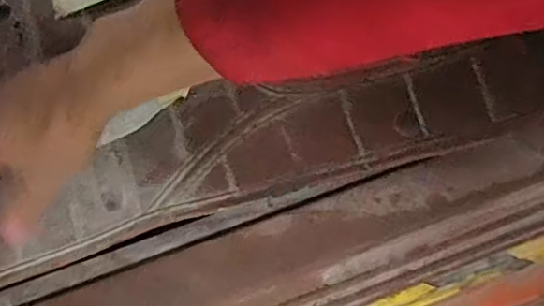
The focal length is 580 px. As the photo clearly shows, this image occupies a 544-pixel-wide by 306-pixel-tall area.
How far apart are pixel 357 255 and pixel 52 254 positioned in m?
0.23

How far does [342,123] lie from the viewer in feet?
1.45

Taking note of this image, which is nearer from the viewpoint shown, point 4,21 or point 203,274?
point 203,274

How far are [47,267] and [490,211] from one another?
34.1 cm

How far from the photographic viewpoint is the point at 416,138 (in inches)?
17.24

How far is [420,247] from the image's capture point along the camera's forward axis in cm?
45.2

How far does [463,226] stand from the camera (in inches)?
17.99

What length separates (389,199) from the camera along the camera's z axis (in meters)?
0.44

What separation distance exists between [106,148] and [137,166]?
31 mm

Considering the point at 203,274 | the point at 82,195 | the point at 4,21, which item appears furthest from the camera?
the point at 4,21

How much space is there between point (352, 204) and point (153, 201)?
150mm

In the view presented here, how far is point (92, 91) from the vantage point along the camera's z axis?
0.33 m

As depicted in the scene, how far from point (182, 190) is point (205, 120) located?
0.189 ft

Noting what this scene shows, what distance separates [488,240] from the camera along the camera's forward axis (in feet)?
1.51

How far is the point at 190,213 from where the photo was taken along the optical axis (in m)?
0.43

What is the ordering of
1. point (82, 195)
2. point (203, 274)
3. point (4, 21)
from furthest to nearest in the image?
1. point (4, 21)
2. point (82, 195)
3. point (203, 274)

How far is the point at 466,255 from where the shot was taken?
459 millimetres

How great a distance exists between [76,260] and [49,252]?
2.3cm

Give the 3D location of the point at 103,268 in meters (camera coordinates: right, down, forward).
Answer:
(-0.126, 0.086, 0.426)

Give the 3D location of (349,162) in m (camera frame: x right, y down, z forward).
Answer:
(0.056, 0.007, 0.434)

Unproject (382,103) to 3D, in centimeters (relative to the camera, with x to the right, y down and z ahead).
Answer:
(8.1, -3.7, 44.2)

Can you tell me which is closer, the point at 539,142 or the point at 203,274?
the point at 203,274

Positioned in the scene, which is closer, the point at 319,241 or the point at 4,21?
the point at 319,241
